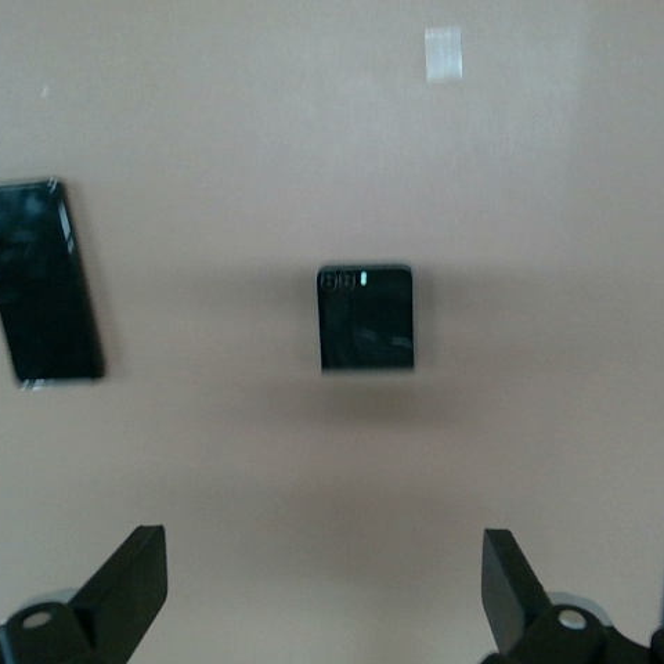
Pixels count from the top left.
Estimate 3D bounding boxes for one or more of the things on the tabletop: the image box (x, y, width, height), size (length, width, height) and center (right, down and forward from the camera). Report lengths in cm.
1. black smartphone: [317, 264, 97, 107]; [7.9, 6.8, 2.2]; [2.6, -1.2, 40.2] cm

